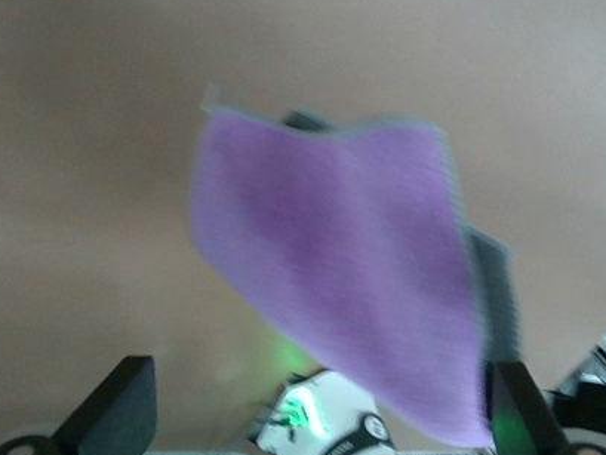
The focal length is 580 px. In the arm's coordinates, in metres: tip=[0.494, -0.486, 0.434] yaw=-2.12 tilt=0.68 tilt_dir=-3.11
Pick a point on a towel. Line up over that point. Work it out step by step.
Towel: at (335, 227)
Where the gripper would land: (248, 219)
Error right in the image ≈ 0.025 m
Error up in the image ≈ 0.011 m
Image right, in the arm's axes = (cos(yaw), sin(yaw)) = (cos(-2.12), sin(-2.12)) = (-0.522, -0.853)
Image up, in the arm's axes = (-sin(yaw), cos(yaw)) = (0.853, -0.522)
Move = error right × image right + error up × image up = 0.025 × (-0.522, -0.853) + 0.011 × (0.853, -0.522) = (-0.004, -0.027) m
Goal = tip + move = (0.494, -0.486) + (-0.004, -0.027) = (0.490, -0.513) m
Distance to move = √((-0.004)² + (-0.027)²) = 0.027 m
Lined up before moving (within 0.02 m)? 0.027 ≥ 0.02, so no
